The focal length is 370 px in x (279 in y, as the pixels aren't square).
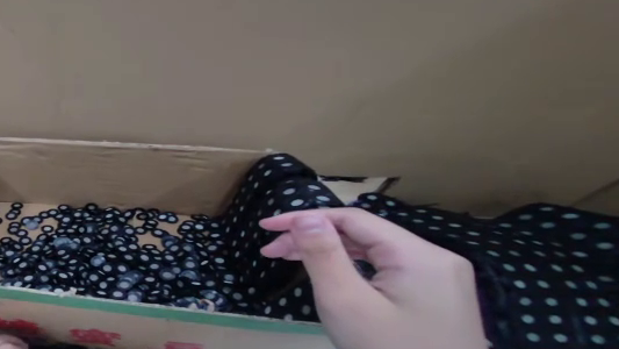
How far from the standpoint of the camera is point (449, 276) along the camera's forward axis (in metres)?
0.21

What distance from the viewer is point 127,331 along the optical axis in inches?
11.27

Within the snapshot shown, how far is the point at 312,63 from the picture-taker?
0.55 meters

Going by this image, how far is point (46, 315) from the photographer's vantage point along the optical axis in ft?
0.81

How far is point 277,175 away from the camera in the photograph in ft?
1.58

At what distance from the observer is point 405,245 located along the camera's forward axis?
219 mm

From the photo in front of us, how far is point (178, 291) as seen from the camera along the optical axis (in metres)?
0.43

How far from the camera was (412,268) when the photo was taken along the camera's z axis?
0.21 meters
